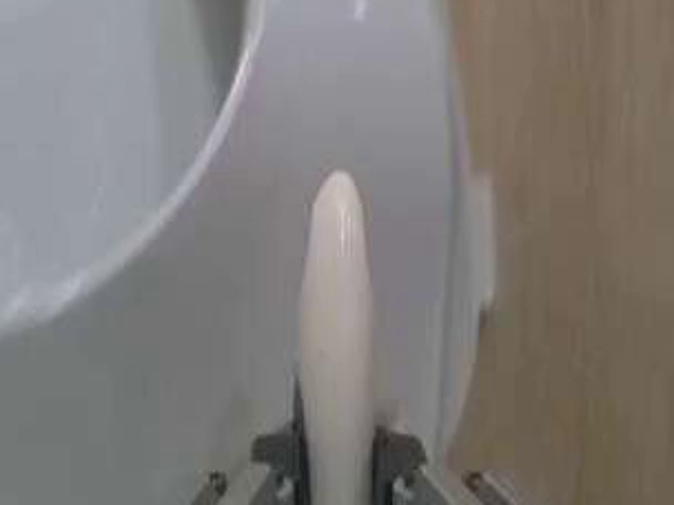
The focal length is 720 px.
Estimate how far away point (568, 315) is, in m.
0.572
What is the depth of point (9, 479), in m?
0.187
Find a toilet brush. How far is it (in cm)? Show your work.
Location: (340, 331)
Endpoints: (299, 357), (370, 354)
Span in pixels = sqrt((370 - 299)^2 + (357 - 354)^2) = 71 px
Physical span: about 1.8 cm
Depth = focal length * physical span / span in pixels = 720 * 1.8 / 71 = 18.3 cm
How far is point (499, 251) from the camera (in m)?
0.628
